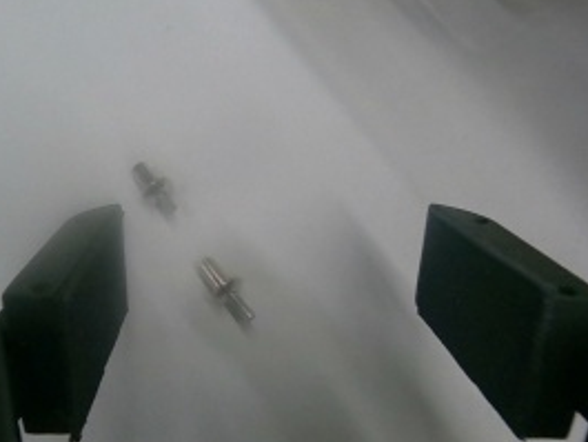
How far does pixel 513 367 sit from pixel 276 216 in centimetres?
6.7

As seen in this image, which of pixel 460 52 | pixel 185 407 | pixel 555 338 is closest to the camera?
pixel 555 338

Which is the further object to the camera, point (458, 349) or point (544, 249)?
point (544, 249)

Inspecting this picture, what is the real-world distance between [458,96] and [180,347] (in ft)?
0.330

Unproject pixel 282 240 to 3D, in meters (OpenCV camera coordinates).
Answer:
(-0.003, 0.005, 0.127)

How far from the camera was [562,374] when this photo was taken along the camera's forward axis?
0.074 meters

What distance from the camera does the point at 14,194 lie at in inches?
4.92

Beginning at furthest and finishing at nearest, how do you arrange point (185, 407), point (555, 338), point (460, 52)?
1. point (460, 52)
2. point (185, 407)
3. point (555, 338)

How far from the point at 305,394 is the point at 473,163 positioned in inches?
2.93

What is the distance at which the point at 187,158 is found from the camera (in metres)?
0.130

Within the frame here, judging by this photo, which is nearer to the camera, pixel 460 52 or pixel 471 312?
pixel 471 312

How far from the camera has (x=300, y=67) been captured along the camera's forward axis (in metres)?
0.139

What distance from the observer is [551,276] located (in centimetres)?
7.6

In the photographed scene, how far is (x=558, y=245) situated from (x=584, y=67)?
51 mm

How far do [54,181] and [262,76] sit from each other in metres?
0.066

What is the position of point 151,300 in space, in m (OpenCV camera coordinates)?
(-0.037, 0.021, 0.121)

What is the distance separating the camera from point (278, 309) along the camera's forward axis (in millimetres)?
123

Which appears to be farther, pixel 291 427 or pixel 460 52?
pixel 460 52

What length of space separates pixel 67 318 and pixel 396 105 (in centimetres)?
10.4

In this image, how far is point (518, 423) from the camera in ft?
0.254

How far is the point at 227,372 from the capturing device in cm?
11.8

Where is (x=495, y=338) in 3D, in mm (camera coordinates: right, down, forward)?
(32, 19, 81)

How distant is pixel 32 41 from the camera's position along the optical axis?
0.136 meters
